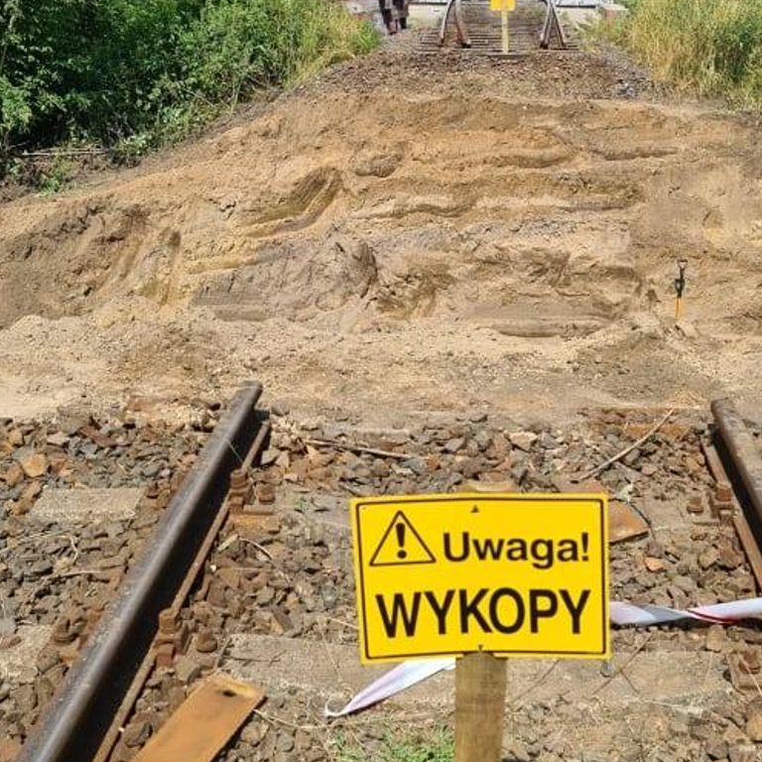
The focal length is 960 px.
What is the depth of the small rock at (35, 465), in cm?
520.9
